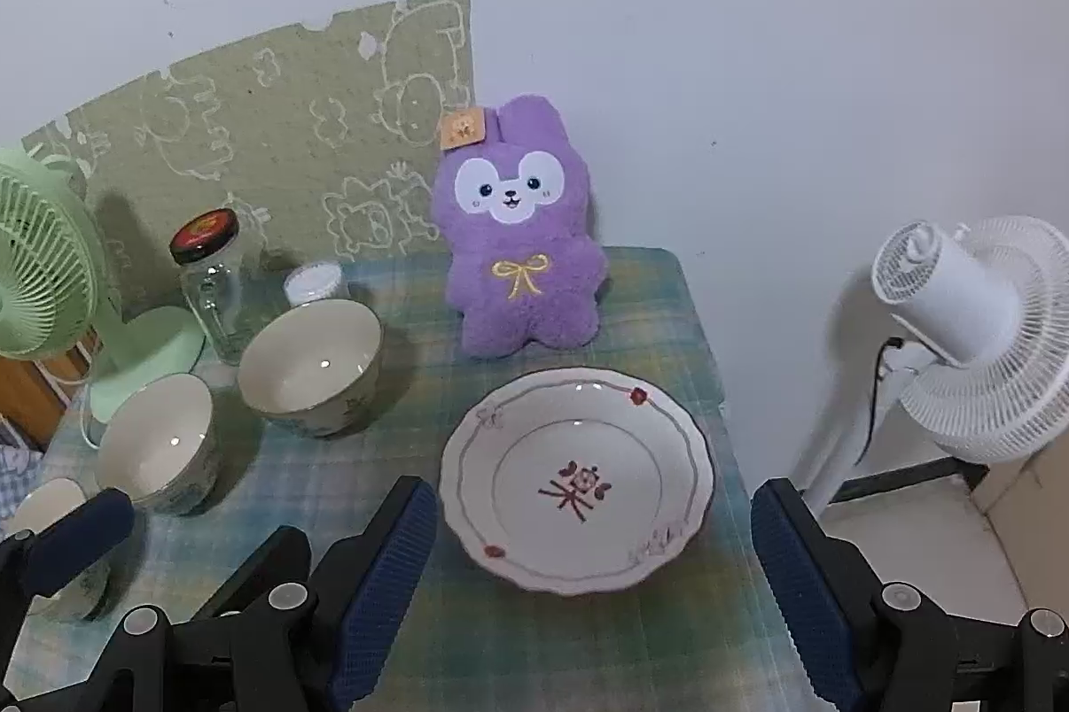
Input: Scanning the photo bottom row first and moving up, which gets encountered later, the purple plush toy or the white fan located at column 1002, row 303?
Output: The purple plush toy.
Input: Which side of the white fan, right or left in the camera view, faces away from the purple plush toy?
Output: Right.
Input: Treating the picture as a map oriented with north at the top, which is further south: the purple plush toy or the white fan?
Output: The white fan.
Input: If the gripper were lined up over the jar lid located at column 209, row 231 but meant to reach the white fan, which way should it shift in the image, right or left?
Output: Right.
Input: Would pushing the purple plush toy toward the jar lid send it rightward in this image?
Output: No.
